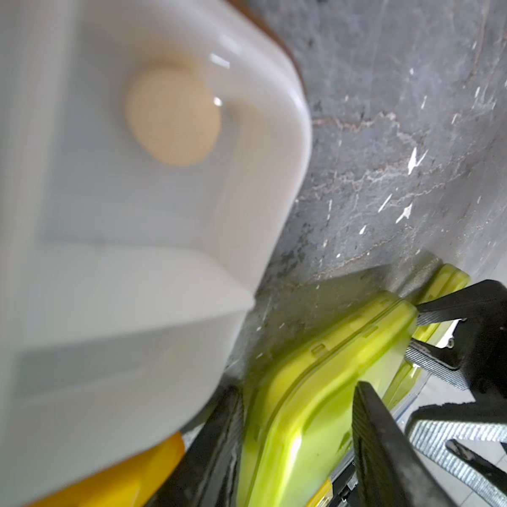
The TCP must translate sideways to align with the box at (300,417), by 0.1 cm right.
